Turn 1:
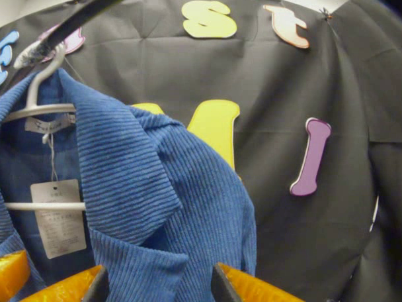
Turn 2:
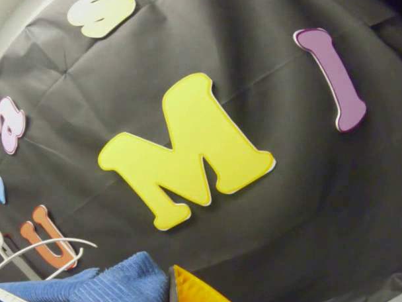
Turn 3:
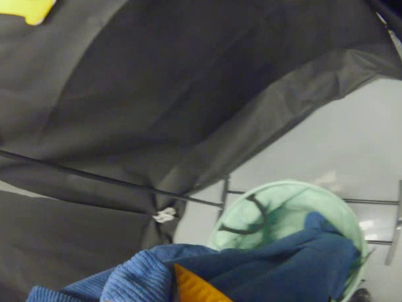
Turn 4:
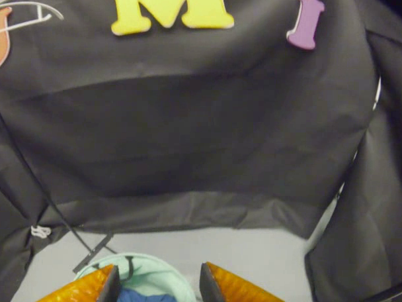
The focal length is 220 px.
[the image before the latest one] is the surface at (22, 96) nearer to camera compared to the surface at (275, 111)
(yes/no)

Yes.

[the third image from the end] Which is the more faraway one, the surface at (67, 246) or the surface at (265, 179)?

Comparing the surface at (67, 246) with the surface at (265, 179), the object at greater depth is the surface at (67, 246).

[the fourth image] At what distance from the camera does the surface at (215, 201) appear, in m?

The distance between the camera and the surface at (215, 201) comes out to 0.963 m.

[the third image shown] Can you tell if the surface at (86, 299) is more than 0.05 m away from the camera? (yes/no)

Yes.

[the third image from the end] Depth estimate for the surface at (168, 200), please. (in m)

The surface at (168, 200) appears at a camera distance of 0.470 m.

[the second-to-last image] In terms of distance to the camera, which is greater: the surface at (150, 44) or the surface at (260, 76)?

Of the surface at (150, 44) and the surface at (260, 76), the camera is farther from the surface at (260, 76).

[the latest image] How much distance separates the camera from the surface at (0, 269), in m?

The surface at (0, 269) has a depth from the camera of 0.554 m.

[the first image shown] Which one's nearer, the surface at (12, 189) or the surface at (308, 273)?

Looking at the surface at (12, 189) and the surface at (308, 273), the camera sits closer to the surface at (12, 189).

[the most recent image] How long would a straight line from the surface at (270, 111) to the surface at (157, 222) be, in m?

Taking depth into account, the surface at (270, 111) and the surface at (157, 222) are 0.749 m apart.

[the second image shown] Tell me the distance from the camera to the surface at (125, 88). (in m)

Looking through the camera, the surface at (125, 88) is about 0.463 m away.

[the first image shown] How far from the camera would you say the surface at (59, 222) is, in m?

From the lens, the surface at (59, 222) is about 0.159 m away.

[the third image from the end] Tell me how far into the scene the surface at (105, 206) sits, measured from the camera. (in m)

The camera is separated from the surface at (105, 206) by 0.502 m.

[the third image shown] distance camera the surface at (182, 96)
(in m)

The range from the camera to the surface at (182, 96) is 0.678 m.

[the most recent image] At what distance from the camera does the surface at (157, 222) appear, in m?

The distance from the camera to the surface at (157, 222) is 0.950 m.

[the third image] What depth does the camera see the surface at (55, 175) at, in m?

The depth of the surface at (55, 175) is 0.763 m.

